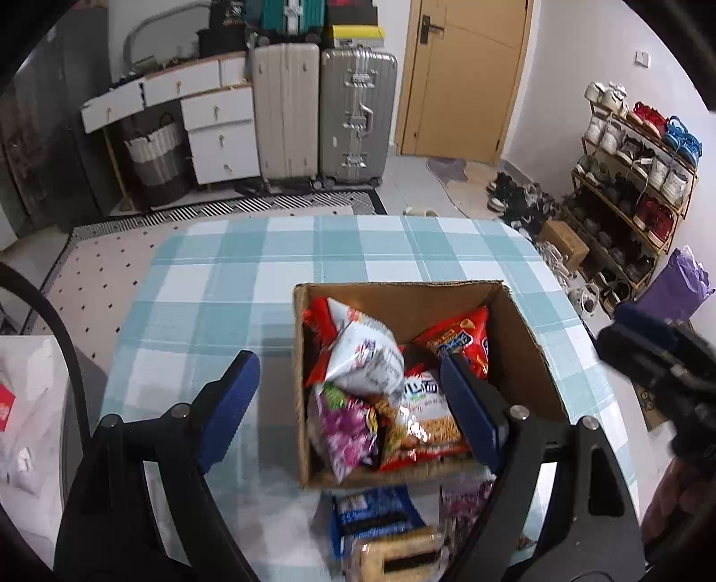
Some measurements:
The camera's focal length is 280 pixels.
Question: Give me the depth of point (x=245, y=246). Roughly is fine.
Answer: The depth is 46 centimeters.

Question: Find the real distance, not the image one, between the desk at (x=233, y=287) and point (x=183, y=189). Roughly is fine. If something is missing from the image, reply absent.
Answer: roughly 160 centimeters

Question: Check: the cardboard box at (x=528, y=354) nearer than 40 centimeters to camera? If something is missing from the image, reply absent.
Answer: yes

